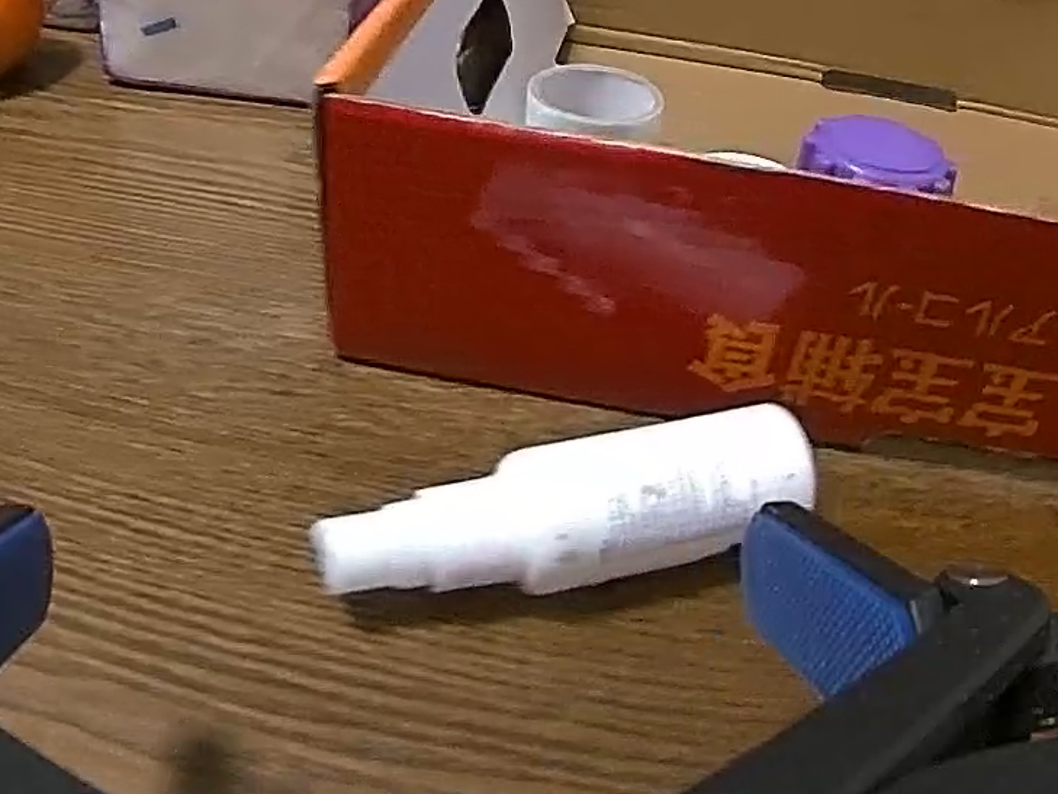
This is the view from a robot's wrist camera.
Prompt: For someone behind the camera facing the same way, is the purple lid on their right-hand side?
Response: yes

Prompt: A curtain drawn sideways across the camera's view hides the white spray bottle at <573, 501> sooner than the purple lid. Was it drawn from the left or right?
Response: left

